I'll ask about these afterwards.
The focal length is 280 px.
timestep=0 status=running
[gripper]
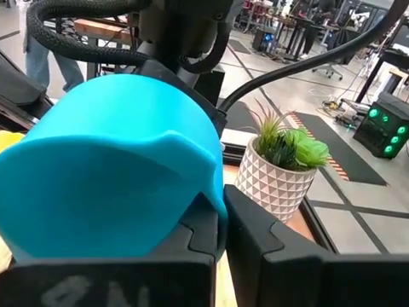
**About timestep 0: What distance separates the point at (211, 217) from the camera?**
Around 0.08 m.

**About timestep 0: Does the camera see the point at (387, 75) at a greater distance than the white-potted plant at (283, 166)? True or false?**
True.

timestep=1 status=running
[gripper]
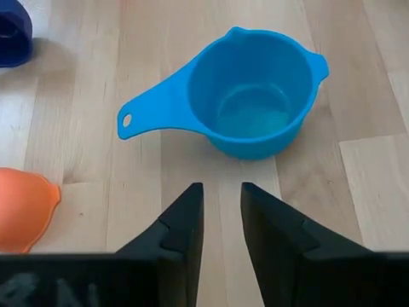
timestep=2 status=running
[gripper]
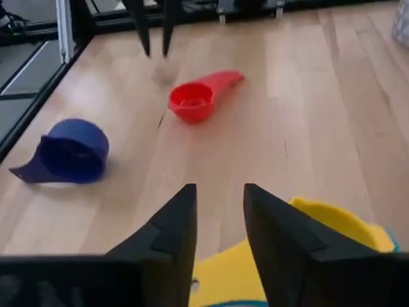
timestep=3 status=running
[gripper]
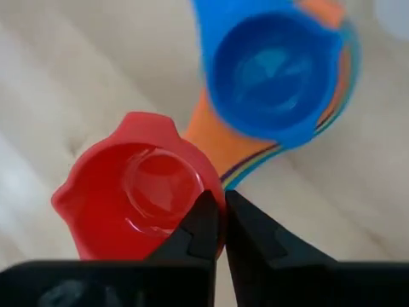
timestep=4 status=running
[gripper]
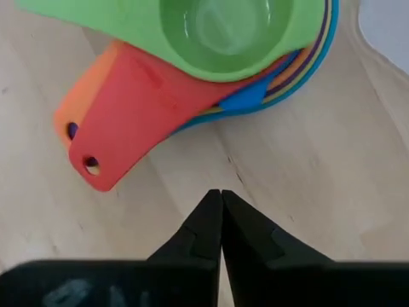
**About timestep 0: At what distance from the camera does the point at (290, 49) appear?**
Around 5.31 m.

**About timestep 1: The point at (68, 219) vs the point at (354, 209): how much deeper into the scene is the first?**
Around 0.04 m.

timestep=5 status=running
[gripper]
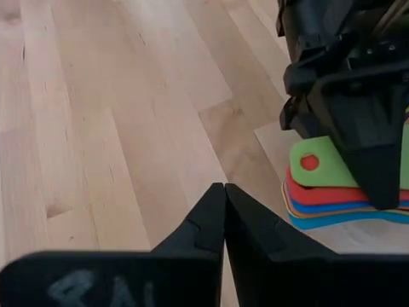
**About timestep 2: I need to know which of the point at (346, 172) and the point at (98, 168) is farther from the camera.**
The point at (98, 168).

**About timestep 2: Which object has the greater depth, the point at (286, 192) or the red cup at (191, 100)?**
The red cup at (191, 100).

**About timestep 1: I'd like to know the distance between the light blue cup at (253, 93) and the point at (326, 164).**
Around 0.08 m.

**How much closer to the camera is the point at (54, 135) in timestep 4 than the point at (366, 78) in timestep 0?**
3.84 m.

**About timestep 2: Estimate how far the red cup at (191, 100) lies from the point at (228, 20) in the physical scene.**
Around 0.25 m.

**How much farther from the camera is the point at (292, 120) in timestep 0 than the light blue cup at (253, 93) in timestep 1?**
3.17 m.

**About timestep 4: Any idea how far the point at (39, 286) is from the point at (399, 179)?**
Around 0.19 m.

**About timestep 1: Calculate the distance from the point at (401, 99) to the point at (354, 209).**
Around 0.09 m.

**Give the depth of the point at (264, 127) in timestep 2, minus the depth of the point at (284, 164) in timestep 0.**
-0.13 m.

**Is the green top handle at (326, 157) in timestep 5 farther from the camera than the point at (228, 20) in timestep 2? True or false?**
False.

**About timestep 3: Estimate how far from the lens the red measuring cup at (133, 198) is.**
Around 0.13 m.

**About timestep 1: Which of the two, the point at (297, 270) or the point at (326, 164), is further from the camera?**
The point at (326, 164).

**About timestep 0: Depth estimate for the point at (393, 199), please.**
Around 2.36 m.

